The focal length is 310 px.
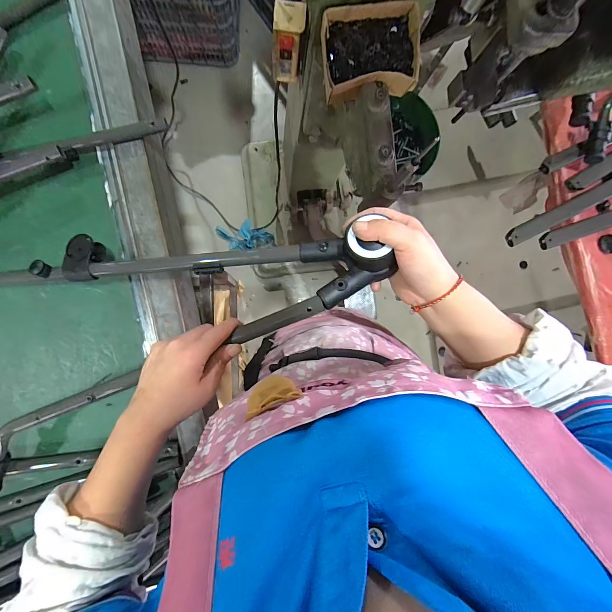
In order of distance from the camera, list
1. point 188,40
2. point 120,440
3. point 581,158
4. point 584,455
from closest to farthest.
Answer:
point 584,455, point 120,440, point 581,158, point 188,40

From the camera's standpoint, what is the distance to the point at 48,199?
45.7 cm

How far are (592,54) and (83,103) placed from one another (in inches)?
24.40

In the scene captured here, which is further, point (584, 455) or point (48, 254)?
point (48, 254)

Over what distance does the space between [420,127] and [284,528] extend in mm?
628

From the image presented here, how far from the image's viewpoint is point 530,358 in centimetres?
28.4

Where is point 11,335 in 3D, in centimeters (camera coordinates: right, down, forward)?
(-45.6, 4.6, 45.5)

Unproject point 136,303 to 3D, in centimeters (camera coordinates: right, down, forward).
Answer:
(-26.7, -0.3, 47.1)

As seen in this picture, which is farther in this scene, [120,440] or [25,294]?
[25,294]

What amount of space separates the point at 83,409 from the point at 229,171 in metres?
1.15

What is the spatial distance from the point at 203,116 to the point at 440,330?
4.743 ft

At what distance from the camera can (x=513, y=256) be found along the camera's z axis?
1.48 m

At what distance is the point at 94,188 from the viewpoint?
464mm

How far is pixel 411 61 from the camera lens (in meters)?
0.45

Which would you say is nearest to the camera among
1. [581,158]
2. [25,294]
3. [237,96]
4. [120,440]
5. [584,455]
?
[584,455]

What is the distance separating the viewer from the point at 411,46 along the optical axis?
1.452 ft

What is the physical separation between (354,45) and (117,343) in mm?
564

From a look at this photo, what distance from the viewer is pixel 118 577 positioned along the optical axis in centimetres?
26.2

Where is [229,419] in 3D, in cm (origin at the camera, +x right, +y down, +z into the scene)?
(-6.4, 9.4, 25.0)

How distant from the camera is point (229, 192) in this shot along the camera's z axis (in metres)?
1.32

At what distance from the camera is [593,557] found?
13.9cm

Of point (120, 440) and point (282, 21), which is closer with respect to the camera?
point (120, 440)

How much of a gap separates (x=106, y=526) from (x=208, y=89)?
157.5 cm
